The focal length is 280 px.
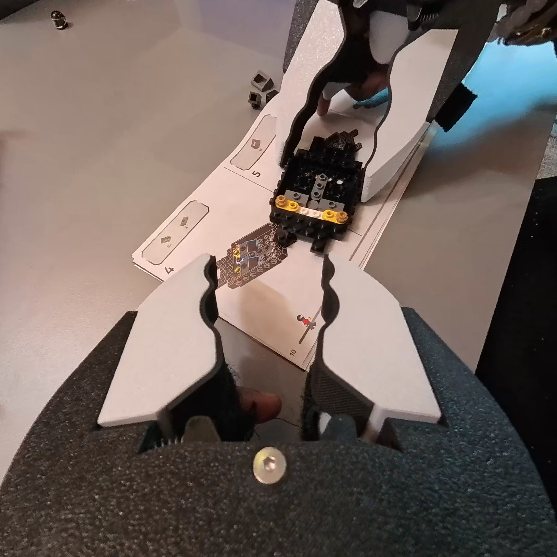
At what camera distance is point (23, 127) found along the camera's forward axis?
0.224 meters

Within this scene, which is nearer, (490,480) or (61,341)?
(490,480)

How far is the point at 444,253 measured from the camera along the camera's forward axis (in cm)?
17.8

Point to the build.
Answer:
(315,201)

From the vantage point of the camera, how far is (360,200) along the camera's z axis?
0.194m

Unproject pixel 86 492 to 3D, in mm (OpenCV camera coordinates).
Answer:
(-34, 38, 49)

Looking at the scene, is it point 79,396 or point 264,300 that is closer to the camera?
point 79,396

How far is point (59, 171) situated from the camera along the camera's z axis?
0.673 feet

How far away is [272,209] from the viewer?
0.183 m

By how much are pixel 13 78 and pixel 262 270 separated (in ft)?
1.033

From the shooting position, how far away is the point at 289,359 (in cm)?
15.1

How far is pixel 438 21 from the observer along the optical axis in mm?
139

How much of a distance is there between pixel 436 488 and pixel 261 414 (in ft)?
0.254

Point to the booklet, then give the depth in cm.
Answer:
(262,304), 16.3 cm

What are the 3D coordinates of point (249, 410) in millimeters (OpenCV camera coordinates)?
(-12, 54, 114)

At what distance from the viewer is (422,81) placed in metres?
0.149

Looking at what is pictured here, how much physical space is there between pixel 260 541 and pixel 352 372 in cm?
4.0

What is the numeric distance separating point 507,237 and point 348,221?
0.338 ft

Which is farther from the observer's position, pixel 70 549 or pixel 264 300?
pixel 264 300
